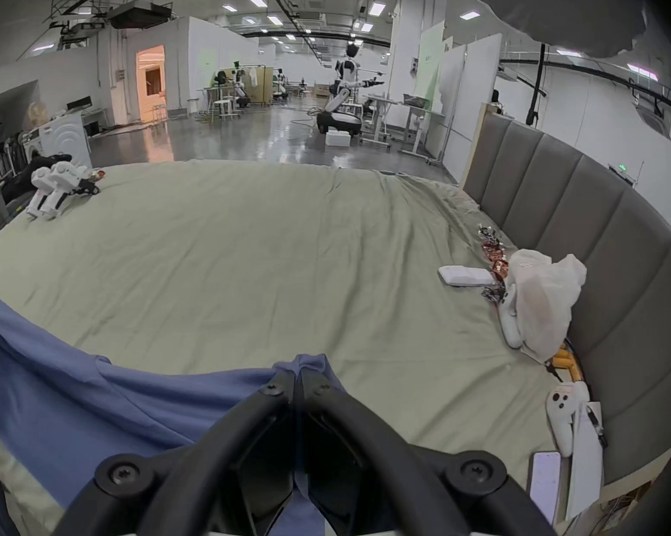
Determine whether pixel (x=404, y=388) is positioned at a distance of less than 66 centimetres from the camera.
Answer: yes
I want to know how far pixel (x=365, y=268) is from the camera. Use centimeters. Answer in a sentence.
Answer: It's roughly 46.5 centimetres from the lens.
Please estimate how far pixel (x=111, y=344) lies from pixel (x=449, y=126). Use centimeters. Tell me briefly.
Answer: approx 365.5 centimetres
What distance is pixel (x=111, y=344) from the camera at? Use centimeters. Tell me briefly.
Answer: 24.9 centimetres or so.
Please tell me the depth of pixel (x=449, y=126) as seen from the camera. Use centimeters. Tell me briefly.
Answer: Approximately 269.7 centimetres.
